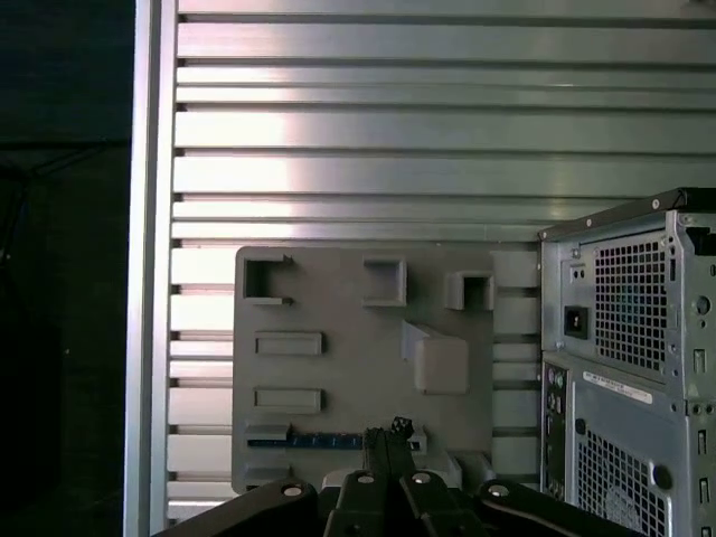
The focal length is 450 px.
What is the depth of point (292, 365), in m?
0.370
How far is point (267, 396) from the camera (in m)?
0.361
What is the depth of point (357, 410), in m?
0.370
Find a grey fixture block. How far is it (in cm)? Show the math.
Location: (274, 344)
Endpoints: (255, 343), (321, 343)
Span in the image = 321 - 255 = 66 px
Physical span: about 5.4 cm
Depth = focal length * physical span / span in the image = 450 * 5.4 / 66 = 36.8 cm
